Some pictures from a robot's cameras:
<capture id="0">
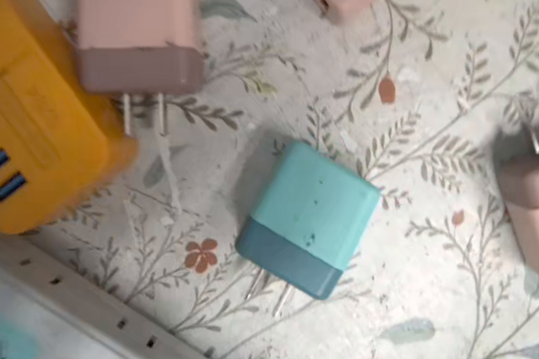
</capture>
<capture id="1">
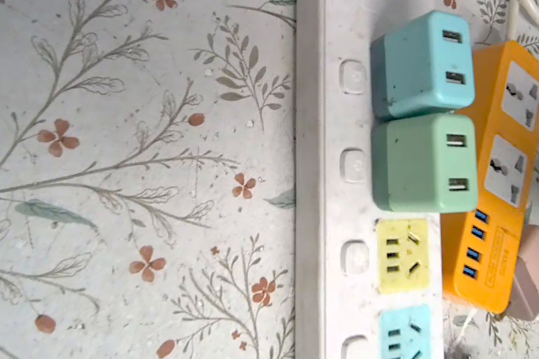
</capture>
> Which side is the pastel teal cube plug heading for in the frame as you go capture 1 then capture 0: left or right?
left
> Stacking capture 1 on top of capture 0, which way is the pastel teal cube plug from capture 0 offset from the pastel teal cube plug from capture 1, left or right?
left
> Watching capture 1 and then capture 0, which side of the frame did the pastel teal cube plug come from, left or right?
right
